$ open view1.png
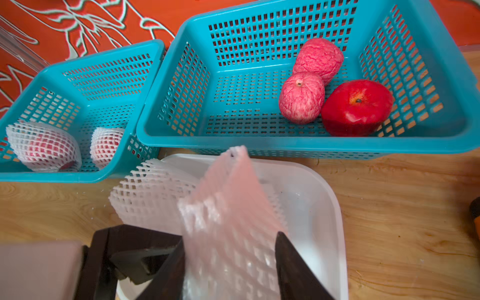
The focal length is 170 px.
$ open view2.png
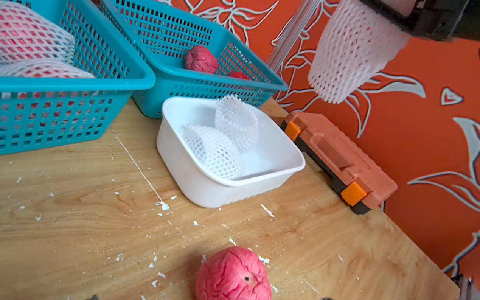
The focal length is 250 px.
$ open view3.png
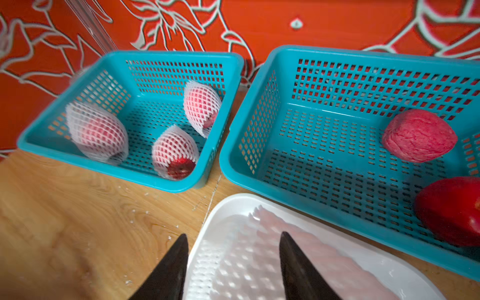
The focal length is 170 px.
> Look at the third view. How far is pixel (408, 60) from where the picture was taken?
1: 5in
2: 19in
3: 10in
3
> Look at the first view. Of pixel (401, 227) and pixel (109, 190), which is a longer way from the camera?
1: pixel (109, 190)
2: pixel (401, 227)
1
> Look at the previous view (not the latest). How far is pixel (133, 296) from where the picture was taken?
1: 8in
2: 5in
1
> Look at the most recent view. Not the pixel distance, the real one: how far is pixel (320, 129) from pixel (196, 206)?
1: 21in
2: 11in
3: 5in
2
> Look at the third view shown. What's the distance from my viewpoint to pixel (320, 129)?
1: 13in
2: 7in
1
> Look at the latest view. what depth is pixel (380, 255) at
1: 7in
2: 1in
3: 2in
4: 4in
1
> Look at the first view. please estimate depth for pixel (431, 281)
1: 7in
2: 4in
1
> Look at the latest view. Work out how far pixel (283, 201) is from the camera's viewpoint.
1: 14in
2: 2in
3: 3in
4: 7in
4
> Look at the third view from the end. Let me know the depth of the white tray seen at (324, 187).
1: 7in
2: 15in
1
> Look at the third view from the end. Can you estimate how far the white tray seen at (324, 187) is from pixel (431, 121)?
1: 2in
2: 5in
2
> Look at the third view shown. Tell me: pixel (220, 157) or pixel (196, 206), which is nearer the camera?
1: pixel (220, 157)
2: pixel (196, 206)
1
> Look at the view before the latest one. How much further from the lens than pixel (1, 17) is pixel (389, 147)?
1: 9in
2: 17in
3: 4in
2
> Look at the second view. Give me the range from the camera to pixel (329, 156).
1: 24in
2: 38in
1
